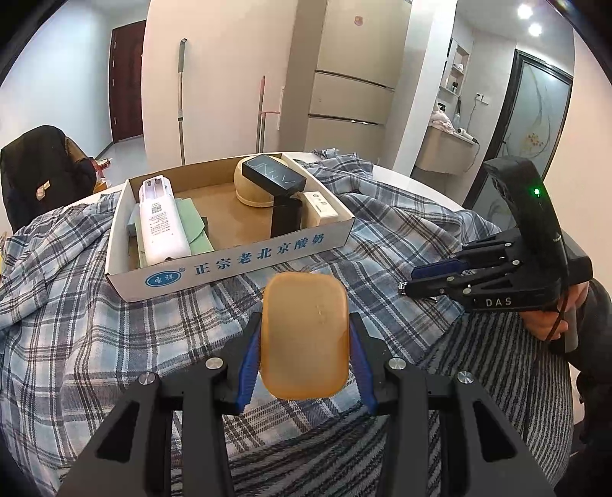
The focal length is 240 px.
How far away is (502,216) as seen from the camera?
1.777 metres

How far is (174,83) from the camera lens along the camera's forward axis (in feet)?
3.138

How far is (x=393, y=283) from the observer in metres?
0.234

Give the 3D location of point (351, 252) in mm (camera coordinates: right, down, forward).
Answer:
(51, -7, 263)

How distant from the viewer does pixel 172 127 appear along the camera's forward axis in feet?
3.756

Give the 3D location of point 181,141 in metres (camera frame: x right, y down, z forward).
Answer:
(-0.815, -0.761, 1.241)

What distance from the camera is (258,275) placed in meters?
0.216

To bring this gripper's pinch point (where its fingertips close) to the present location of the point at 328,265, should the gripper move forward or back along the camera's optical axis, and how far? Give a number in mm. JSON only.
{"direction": "forward", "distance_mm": 94}

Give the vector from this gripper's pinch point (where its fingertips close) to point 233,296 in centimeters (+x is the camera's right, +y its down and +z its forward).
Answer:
(-6.3, -0.2, 6.4)

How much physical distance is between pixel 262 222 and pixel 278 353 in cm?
20.1

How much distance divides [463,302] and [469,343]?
2.00 inches

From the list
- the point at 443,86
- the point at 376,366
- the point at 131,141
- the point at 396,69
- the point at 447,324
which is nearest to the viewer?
the point at 376,366

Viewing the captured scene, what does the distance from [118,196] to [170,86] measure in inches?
50.77

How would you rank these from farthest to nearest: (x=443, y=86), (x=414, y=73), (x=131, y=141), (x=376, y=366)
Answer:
(x=131, y=141)
(x=443, y=86)
(x=414, y=73)
(x=376, y=366)

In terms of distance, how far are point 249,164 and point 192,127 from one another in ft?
4.554

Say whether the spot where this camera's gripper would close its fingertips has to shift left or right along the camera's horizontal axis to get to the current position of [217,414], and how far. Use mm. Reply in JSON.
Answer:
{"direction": "left", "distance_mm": 26}

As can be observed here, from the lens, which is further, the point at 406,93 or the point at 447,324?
the point at 406,93

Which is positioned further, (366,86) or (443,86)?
(443,86)

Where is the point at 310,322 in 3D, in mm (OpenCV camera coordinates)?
(2, 29, 104)

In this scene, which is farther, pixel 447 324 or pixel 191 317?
pixel 447 324

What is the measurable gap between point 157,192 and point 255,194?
0.119 m

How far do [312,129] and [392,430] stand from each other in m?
1.292

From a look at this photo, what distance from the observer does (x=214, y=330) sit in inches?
6.47

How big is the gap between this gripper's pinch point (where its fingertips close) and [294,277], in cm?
3.3

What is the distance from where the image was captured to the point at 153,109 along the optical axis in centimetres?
100.7

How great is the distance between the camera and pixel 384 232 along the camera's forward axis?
0.300m

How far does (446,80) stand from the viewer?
1541mm
